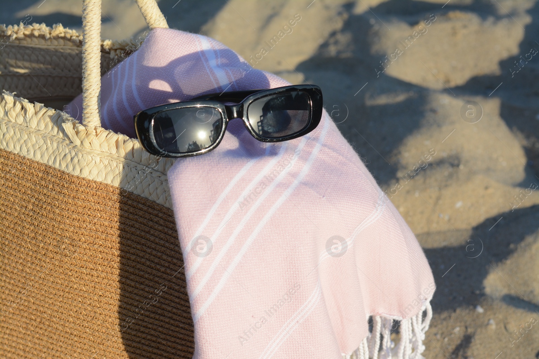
The length of the sunglasses frame at pixel (227, 115) is what, in cm?
=> 14.4
The sunglasses lens at pixel (186, 129) vs the black sunglasses at pixel (215, 117): which is larger in real life?
=> black sunglasses
distance camera the sunglasses frame at pixel (227, 115)
Measure in cm.
=> 36.9
I want to know how far the black sunglasses at pixel (215, 117) is from the camera. Measure in cm.
=> 36.6
